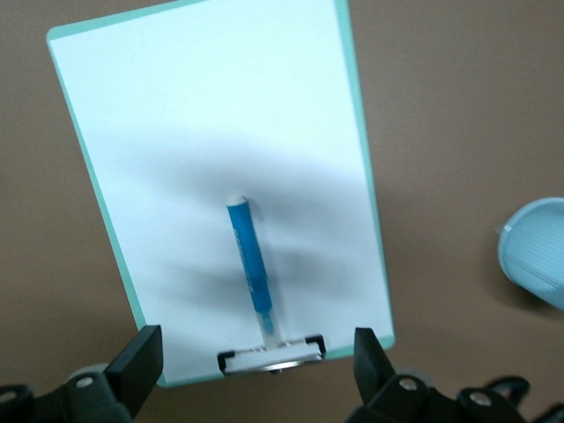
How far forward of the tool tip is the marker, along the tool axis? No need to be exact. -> about 112 millimeters
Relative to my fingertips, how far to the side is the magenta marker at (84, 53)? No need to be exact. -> not in view
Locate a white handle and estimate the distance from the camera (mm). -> no white handle visible
